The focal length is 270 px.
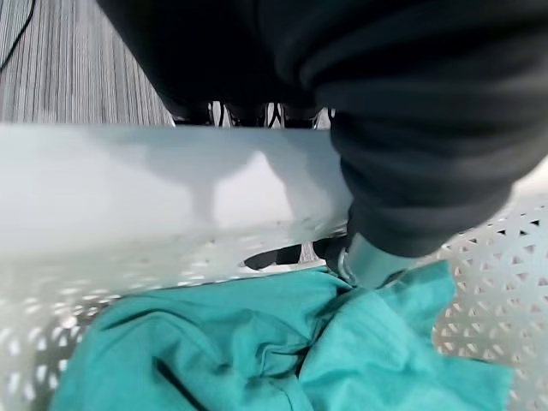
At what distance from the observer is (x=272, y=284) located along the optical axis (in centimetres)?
14.9

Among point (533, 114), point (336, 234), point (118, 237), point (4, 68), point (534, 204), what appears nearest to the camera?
point (533, 114)

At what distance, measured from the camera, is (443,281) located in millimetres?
172

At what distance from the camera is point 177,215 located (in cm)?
6.3

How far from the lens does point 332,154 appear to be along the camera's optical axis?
76mm

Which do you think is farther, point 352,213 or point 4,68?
point 4,68

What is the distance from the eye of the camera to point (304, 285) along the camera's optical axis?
0.155 m

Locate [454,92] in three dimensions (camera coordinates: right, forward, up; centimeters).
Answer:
(2.5, 3.8, 1.8)

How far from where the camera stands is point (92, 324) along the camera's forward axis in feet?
0.329

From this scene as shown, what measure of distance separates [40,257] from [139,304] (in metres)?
0.062

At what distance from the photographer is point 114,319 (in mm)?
108

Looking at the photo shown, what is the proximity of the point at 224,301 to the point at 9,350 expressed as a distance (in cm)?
7.7

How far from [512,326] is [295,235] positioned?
6.88 inches

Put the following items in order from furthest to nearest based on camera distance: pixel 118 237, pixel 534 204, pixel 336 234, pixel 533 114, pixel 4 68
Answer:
pixel 4 68
pixel 534 204
pixel 336 234
pixel 118 237
pixel 533 114

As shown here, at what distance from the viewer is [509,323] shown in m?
0.170

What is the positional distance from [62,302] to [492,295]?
229 millimetres

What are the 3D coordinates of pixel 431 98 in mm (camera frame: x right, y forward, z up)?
(22, 40, 18)

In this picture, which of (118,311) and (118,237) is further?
(118,311)

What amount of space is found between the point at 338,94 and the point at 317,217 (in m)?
0.035

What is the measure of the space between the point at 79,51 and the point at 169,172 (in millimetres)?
780

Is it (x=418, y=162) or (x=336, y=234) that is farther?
(x=336, y=234)

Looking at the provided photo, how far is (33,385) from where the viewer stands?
0.308 ft

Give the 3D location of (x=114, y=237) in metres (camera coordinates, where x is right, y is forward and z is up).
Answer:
(-0.037, 0.060, -0.004)
